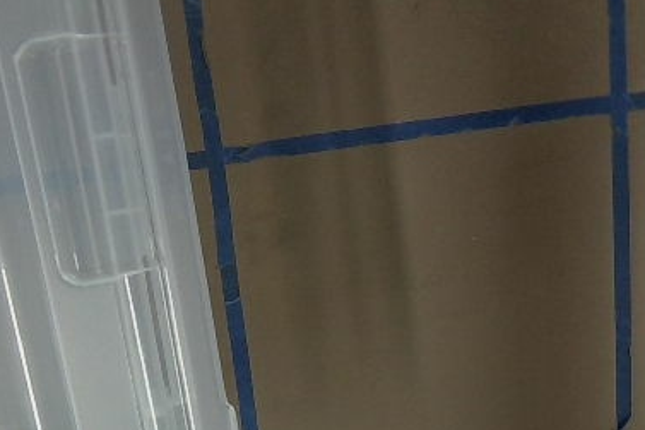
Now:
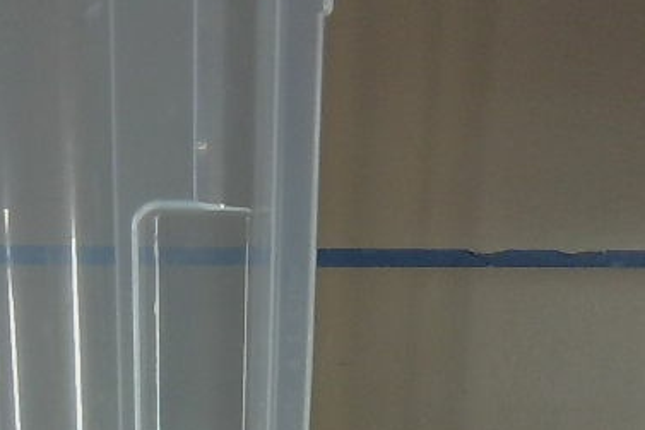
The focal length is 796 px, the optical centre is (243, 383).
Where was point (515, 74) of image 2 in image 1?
out of view
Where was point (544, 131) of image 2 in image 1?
out of view
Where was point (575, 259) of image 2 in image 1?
out of view
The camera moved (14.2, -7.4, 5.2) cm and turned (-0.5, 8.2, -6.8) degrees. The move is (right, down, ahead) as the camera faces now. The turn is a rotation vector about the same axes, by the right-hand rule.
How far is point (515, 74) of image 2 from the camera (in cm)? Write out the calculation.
Match in image 1: out of view, so can't triangulate
Estimated depth ≈ 42.6 cm
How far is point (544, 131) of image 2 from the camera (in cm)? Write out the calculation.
Match in image 1: out of view, so can't triangulate
Estimated depth ≈ 43.6 cm
